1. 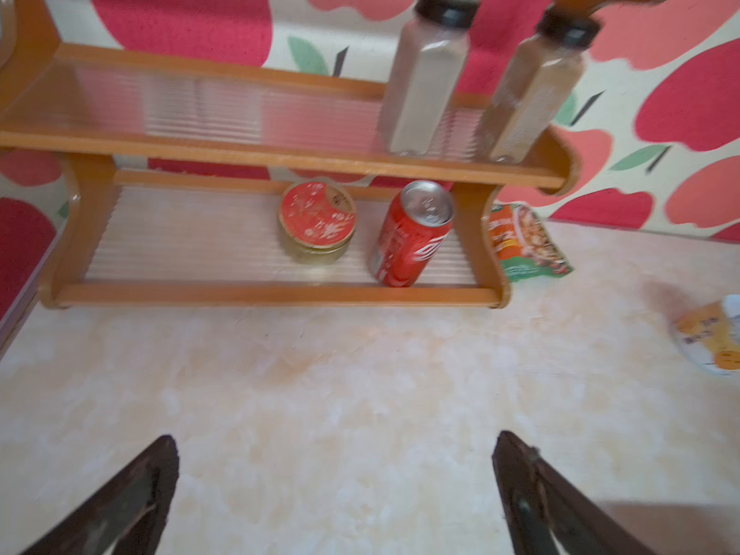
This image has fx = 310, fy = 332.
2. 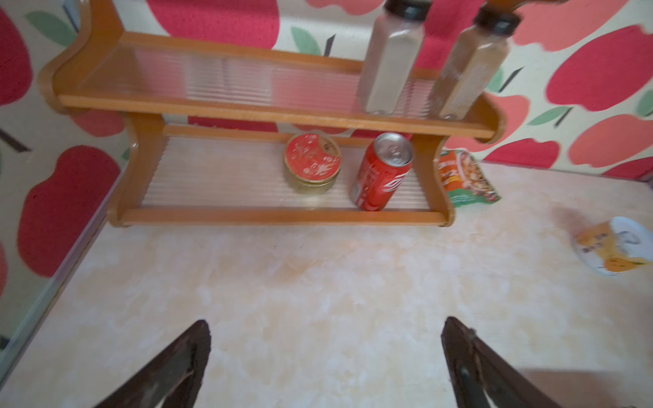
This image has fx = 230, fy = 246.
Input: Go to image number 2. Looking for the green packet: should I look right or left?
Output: right
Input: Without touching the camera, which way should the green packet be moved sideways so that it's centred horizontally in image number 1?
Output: left
